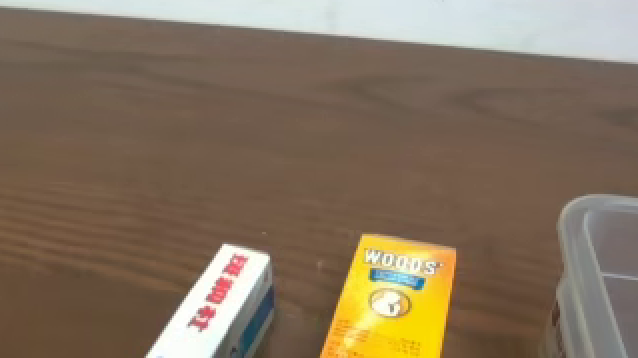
Judging from the image, how far is the surface at (177, 31) from the surface at (613, 93)? 37.1 cm
Judging from the image, how far is the surface at (515, 101) from the surface at (297, 113)? 17.0 cm
Judging from the image, how far is the surface at (433, 47) from the surface at (13, 57)? 36.9 cm
Estimate the distance from the camera to the surface at (177, 31). 60.0 cm
